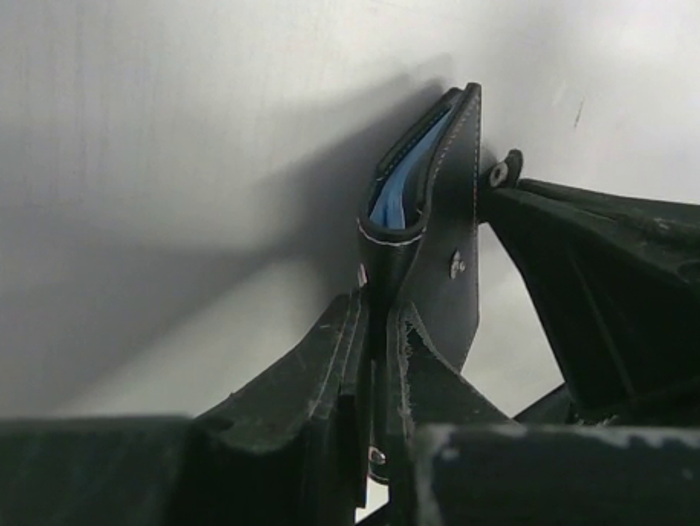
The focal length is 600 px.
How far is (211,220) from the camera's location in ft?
0.475

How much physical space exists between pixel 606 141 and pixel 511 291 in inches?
3.48

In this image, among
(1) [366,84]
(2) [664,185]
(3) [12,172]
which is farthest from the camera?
(2) [664,185]

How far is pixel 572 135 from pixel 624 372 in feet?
0.411

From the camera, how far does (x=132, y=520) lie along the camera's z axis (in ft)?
0.106

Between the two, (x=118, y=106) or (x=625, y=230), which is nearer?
(x=118, y=106)

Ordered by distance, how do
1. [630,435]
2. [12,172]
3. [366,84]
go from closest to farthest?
[630,435] → [12,172] → [366,84]

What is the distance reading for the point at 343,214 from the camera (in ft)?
0.576

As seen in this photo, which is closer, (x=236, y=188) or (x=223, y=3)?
(x=223, y=3)

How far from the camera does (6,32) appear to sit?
0.100 metres

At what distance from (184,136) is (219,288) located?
0.042 meters

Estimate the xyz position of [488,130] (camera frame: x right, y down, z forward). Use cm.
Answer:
(4.9, -4.7, 20.9)

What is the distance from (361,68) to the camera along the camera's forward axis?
155 millimetres

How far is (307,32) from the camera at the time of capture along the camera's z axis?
139 mm

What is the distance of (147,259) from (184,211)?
1.3 centimetres

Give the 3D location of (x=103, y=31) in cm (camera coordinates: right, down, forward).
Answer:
(-4.4, -4.2, 10.9)

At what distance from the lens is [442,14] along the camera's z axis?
167 mm

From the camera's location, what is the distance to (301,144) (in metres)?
0.153

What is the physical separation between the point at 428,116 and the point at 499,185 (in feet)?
0.164

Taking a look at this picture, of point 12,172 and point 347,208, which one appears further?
point 347,208

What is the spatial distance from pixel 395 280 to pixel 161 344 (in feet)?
0.200

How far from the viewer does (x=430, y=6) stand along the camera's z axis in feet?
0.532

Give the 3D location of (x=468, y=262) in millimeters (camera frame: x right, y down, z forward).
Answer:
(40, 0, 199)
